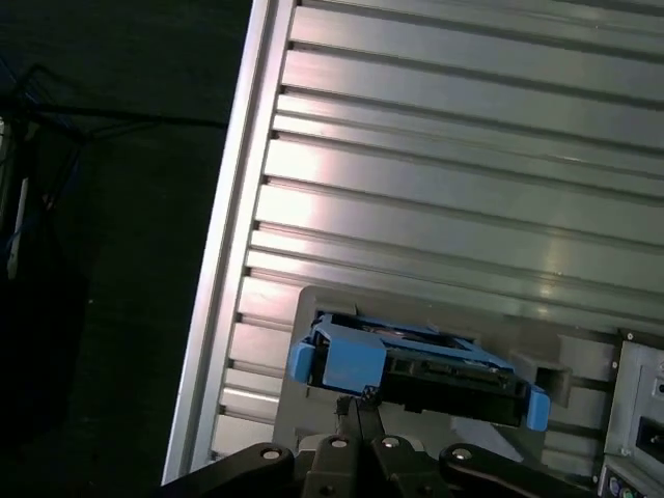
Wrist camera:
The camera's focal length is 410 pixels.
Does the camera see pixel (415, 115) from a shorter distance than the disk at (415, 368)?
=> no
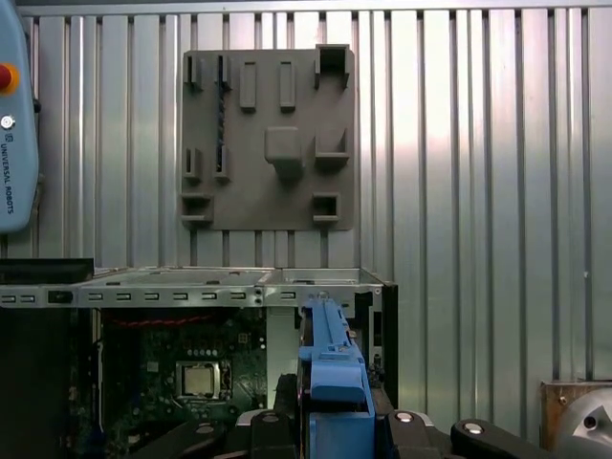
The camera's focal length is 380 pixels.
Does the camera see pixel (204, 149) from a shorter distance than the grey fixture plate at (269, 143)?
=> no
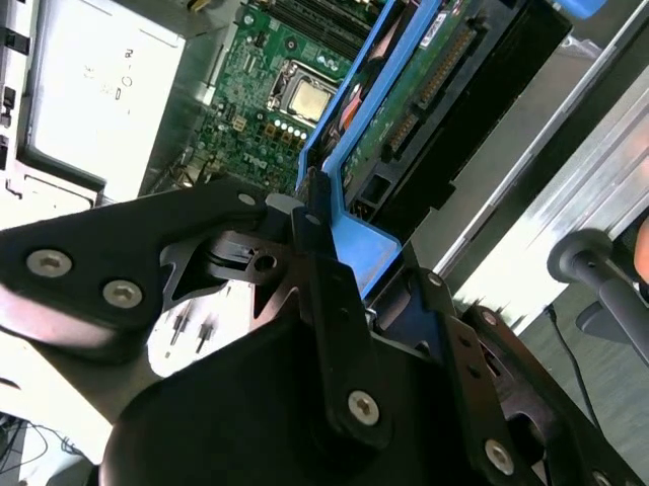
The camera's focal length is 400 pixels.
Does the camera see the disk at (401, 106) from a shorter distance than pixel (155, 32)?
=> yes
